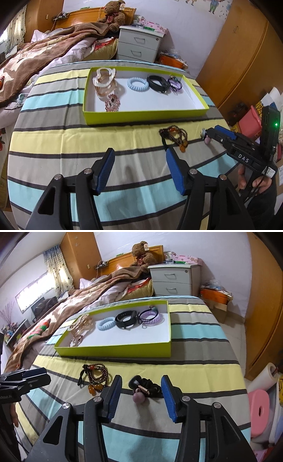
How far apart, point to point, are the orange box at pixel x=214, y=296 and the grey nightstand at pixel x=174, y=279, in centimetres? 43.8 centimetres
What depth does the camera see the grey nightstand at pixel x=174, y=279 at, in centimetres? 74.7 centimetres
From this vantage point, how far off is the orange box at pixel x=214, y=296, in centimetres? 78.1 centimetres
If you measured from the camera, would point x=118, y=299 or point x=131, y=321 be closer? point x=131, y=321
Checking: how far is point x=131, y=349 from my camera right now, in centimetres? 16.3 centimetres
